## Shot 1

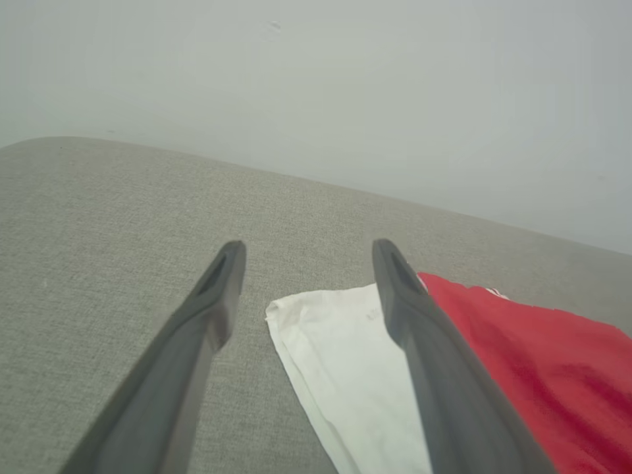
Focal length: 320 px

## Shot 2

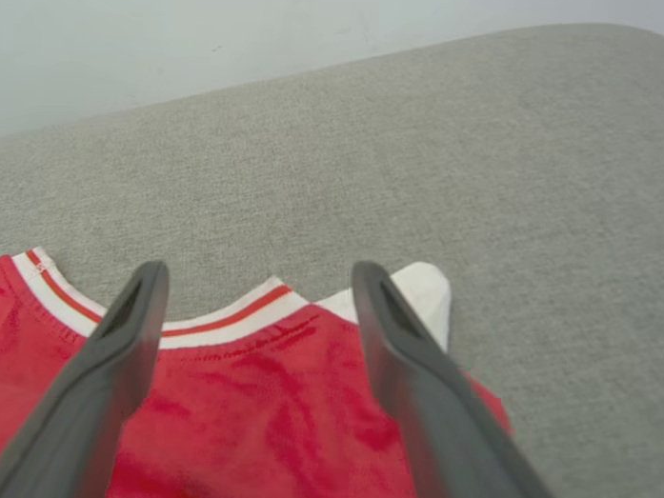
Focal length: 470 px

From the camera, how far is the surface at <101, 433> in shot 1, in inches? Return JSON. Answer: {"value_in": 2.1}
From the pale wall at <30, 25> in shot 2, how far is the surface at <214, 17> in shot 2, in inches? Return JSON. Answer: {"value_in": 7.7}
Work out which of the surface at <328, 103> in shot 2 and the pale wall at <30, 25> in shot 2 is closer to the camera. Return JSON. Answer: {"value": "surface at <328, 103> in shot 2"}
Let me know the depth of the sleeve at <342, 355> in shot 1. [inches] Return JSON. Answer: {"value_in": 8.4}
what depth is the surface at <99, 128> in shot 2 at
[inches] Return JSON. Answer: {"value_in": 13.2}
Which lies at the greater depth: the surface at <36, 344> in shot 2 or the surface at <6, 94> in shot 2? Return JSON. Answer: {"value": "surface at <6, 94> in shot 2"}
